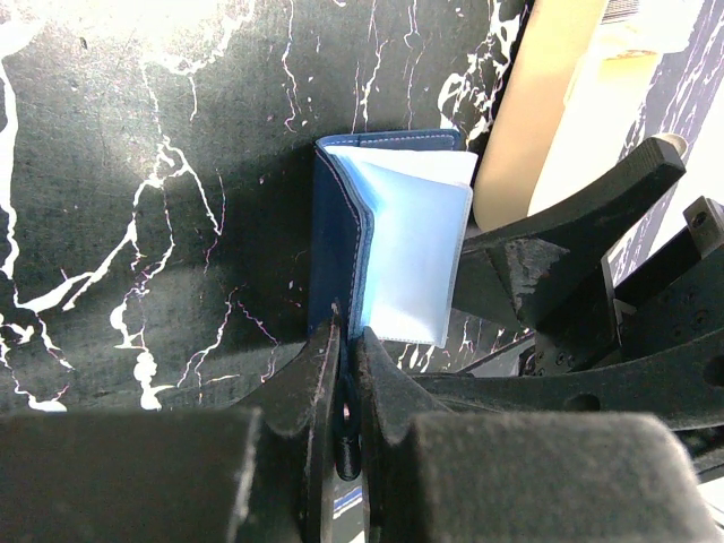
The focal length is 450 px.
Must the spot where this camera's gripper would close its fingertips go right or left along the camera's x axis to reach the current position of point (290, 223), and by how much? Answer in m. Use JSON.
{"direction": "left", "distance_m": 0.026}

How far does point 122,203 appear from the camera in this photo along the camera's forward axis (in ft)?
0.476

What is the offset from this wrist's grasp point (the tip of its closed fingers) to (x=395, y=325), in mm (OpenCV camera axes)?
(17, -1, 9)

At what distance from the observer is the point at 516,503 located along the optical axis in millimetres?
30

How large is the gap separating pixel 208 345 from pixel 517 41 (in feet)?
0.760

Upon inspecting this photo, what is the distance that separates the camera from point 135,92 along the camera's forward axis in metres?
0.135

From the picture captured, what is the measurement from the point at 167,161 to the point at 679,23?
27.5 centimetres

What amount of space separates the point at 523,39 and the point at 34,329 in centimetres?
26.7

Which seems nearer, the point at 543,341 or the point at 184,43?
the point at 184,43

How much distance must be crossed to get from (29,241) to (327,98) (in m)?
0.118

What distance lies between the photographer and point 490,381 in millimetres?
140

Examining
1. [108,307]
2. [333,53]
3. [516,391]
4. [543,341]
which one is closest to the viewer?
[516,391]

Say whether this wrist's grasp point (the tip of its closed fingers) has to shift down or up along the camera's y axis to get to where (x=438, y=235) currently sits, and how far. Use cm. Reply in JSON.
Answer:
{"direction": "up", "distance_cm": 3.2}

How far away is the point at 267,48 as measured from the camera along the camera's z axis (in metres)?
0.157

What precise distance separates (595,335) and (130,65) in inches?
7.35

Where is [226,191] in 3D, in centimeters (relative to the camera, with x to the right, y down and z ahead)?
(-4.8, -3.1, 16.8)

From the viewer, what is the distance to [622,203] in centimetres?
16.4

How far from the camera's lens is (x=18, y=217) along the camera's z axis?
0.419 ft

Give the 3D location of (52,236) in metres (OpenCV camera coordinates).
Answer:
(-0.093, -0.012, 0.135)

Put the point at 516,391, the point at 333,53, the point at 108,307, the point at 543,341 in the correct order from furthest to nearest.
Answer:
the point at 543,341, the point at 333,53, the point at 108,307, the point at 516,391

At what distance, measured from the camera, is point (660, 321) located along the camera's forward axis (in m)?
0.145

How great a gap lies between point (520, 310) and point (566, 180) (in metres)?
0.156

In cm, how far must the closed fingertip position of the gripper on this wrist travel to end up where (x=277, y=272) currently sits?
6.3

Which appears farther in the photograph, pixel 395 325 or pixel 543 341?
pixel 543 341

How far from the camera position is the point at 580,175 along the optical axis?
1.021 feet

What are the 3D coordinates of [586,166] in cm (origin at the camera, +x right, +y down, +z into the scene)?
(16.2, -7.5, 30.7)
